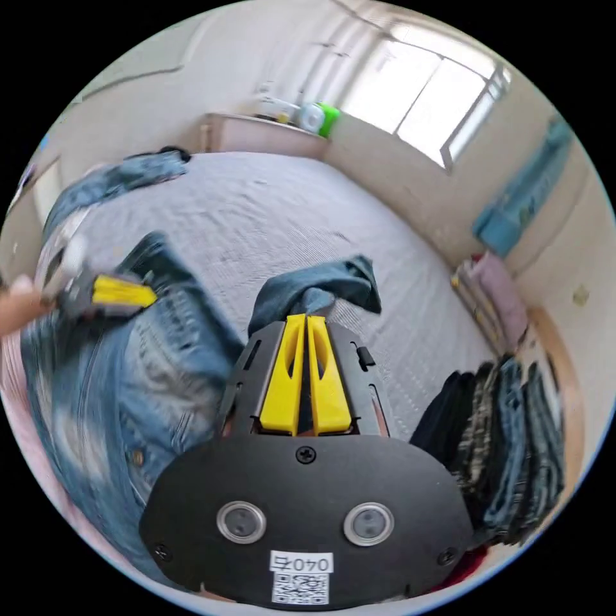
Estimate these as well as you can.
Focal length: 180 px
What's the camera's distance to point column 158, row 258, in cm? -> 26.8 centimeters
